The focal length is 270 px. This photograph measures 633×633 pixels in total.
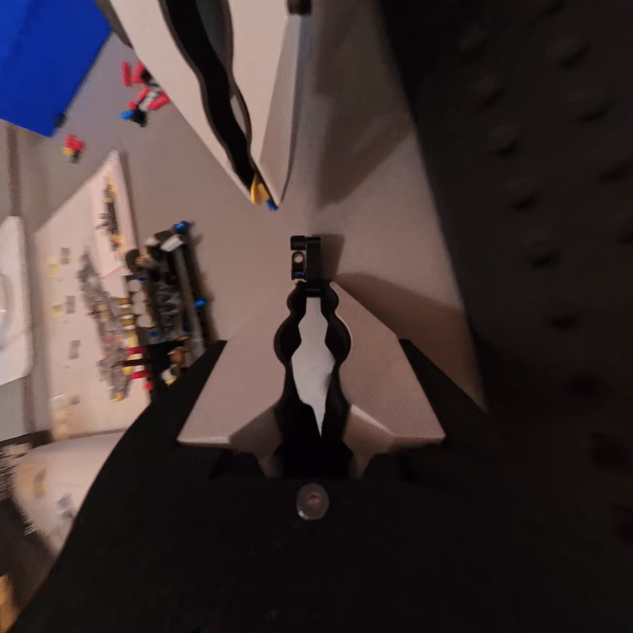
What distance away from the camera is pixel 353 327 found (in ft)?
0.334

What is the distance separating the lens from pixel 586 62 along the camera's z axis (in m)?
0.089

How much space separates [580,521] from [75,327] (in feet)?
1.303

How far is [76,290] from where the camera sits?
0.285 metres

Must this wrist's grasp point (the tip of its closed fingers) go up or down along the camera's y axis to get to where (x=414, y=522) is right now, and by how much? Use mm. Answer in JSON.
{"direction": "down", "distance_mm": 51}

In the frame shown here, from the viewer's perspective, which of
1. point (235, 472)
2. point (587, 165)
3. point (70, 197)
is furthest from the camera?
point (70, 197)

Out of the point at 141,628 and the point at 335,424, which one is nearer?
the point at 141,628

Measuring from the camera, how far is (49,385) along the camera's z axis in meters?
0.317

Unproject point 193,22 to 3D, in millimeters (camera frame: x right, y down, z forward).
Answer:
(-43, -102, 92)

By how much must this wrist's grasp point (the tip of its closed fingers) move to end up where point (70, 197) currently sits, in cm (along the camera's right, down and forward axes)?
(-28.0, -12.0, 14.9)

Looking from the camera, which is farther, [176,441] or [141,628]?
[176,441]

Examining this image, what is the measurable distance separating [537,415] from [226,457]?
0.103m

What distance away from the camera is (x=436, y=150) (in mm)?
116

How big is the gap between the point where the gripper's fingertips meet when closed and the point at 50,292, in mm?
354

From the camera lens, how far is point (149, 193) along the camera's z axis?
23.3 cm

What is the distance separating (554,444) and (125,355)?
0.289 m

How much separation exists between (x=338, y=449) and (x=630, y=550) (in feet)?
0.346

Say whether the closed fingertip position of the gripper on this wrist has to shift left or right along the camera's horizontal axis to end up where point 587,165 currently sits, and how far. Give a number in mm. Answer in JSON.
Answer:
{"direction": "right", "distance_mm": 90}

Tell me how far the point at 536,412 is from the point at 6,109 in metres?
0.520

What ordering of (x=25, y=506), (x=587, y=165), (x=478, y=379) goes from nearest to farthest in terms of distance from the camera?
(x=587, y=165) → (x=478, y=379) → (x=25, y=506)

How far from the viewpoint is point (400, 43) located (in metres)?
0.127

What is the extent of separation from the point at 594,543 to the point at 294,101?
0.581ft

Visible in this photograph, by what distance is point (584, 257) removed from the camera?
0.087 m

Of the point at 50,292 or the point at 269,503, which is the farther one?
the point at 50,292

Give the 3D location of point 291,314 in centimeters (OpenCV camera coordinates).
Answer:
(-1.0, -0.1, 10.8)

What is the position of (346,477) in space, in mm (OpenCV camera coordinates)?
(16, 86, 143)

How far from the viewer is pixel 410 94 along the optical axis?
12.6 cm
